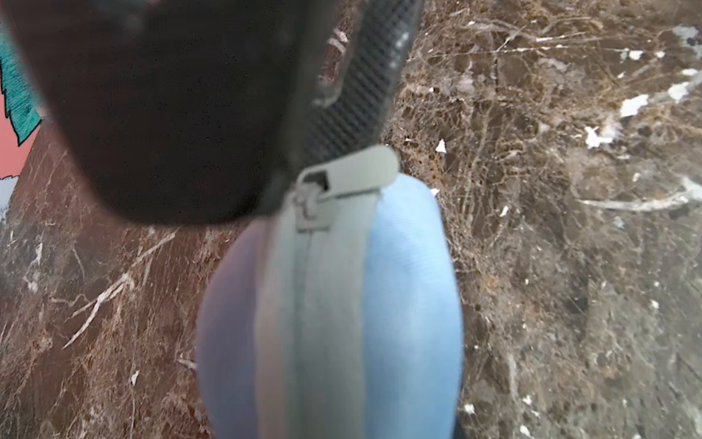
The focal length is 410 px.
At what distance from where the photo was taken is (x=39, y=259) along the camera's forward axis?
38.4 cm

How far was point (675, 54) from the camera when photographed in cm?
21.3

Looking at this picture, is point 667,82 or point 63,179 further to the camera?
point 63,179

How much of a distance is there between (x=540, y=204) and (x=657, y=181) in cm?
5.3

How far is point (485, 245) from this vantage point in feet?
0.762

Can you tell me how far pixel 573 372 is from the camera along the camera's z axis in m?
0.207

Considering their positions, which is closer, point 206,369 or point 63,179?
point 206,369

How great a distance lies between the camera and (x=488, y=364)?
22.1 centimetres

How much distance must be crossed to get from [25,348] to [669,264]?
46.5 centimetres

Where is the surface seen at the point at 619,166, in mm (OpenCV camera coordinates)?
(136, -26, 215)

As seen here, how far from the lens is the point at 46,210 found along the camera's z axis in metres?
0.397

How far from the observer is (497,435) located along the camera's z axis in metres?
0.079

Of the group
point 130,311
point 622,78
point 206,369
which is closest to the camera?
point 206,369

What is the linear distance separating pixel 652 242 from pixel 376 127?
7.66 inches

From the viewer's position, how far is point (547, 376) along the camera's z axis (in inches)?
8.30

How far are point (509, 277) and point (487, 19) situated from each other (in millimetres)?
153

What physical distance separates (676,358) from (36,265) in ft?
1.558

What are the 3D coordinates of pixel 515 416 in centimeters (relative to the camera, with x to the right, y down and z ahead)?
(7.6, 8.5, 21.3)

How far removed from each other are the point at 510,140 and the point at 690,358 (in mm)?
120

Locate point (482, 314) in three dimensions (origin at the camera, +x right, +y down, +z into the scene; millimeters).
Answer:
(67, 44, 226)

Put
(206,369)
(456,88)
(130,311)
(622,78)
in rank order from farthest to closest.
1. (130,311)
2. (456,88)
3. (622,78)
4. (206,369)

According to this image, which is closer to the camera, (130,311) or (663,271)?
(663,271)

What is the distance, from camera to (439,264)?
0.063 metres
